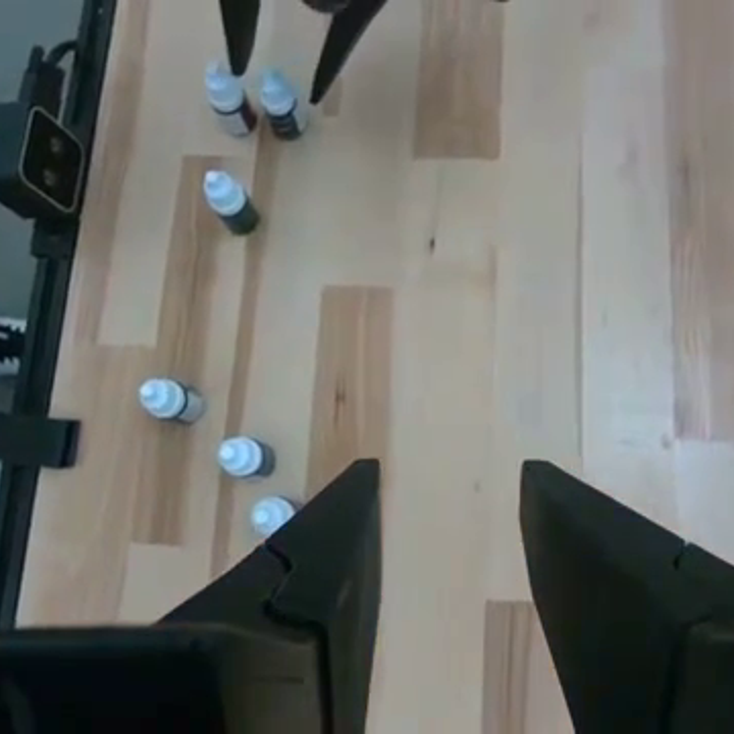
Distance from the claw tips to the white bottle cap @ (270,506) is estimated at 19.9 cm.
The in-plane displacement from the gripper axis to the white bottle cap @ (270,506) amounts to 6.3 cm to the left and 10.3 cm down.
